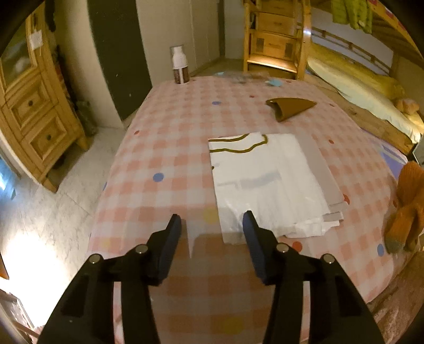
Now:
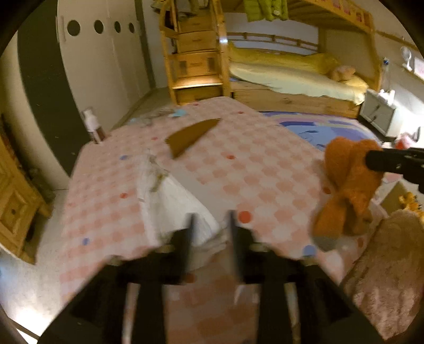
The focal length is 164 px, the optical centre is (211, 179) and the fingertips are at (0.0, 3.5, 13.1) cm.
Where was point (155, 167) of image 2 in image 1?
[259, 122]
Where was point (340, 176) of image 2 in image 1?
[407, 195]
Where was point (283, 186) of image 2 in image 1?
[369, 186]
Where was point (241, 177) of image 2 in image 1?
[341, 163]
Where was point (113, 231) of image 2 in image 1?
[203, 174]
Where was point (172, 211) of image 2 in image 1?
[287, 169]
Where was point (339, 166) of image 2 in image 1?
[409, 185]
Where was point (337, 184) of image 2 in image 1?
[402, 201]
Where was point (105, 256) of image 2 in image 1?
[189, 201]
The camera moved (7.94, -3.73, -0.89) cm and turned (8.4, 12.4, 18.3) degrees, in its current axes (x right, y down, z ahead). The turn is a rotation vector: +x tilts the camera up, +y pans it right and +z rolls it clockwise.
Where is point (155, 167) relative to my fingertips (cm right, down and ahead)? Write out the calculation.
Match in image 1: (259, 122)
Lens distortion: too large to triangulate
Estimated depth ≈ 21.9 cm
Right of the camera ≈ -7.8 cm
Down from the camera ≈ -1.7 cm
From the fingertips = (right, down, depth) − fingertips = (-7.8, -1.7, 21.9) − (0.0, 3.5, 13.1) = (-7.8, -5.2, 8.8) cm
Between the fingers? no
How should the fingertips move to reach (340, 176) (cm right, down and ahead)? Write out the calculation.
Match in image 1: (407, 195)
Lens distortion: too large to triangulate
Estimated depth ≈ 15.2 cm
Right of the camera ≈ 15.5 cm
Down from the camera ≈ -0.3 cm
From the fingertips = (right, down, depth) − fingertips = (15.5, -0.3, 15.2) − (0.0, 3.5, 13.1) = (15.5, -3.8, 2.1) cm
Between the fingers? no
